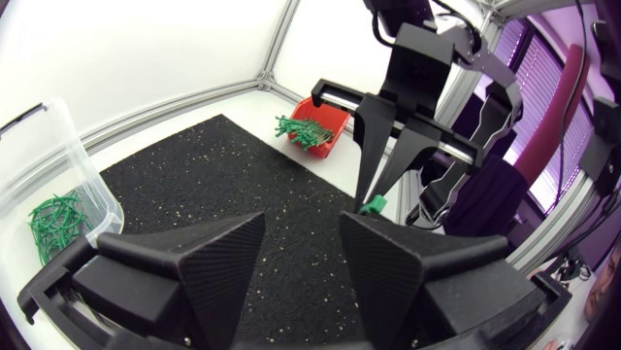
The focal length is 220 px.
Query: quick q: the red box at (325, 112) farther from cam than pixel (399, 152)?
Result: Yes
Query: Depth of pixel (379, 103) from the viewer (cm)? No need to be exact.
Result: I'd estimate 16cm.
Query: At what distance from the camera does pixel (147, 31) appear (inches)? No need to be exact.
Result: Pixel (147, 31) sits about 14in away.
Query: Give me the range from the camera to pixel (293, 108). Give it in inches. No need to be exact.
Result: The camera is 35in from pixel (293, 108).
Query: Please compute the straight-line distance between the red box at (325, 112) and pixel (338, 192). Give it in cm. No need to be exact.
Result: ~34cm
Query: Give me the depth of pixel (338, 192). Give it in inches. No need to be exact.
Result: It's 21in away.
